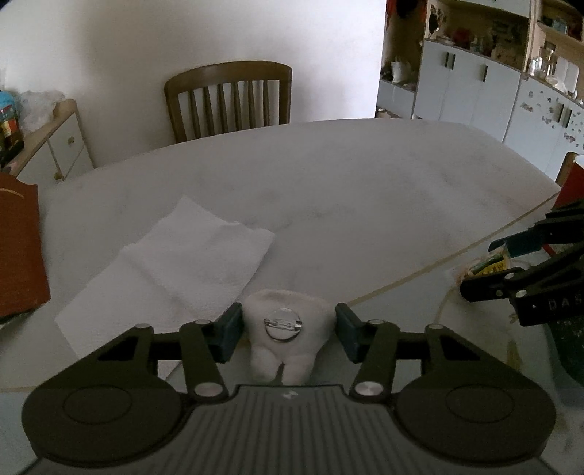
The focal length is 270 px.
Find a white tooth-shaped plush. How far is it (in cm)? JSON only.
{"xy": [296, 353], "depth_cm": 13.3}
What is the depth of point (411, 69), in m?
2.21
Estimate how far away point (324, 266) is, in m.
0.20
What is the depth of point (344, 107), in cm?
113.5
